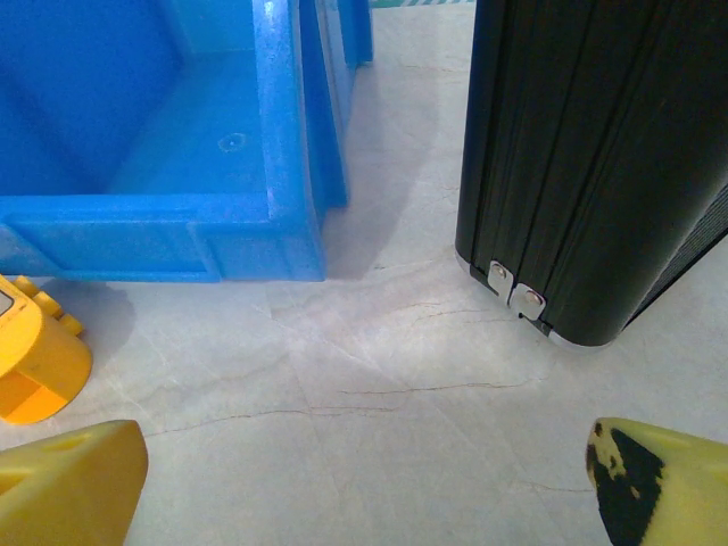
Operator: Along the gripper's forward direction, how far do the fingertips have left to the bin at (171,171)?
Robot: around 18.1 centimetres
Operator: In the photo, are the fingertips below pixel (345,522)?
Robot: no
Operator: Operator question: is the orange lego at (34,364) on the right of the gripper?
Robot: no
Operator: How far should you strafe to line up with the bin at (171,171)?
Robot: left by 10.7 centimetres
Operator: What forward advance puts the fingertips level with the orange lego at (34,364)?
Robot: around 5.7 centimetres
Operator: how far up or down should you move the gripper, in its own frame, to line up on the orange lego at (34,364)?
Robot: down by 2.4 centimetres
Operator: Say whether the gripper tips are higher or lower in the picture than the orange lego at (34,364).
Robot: lower
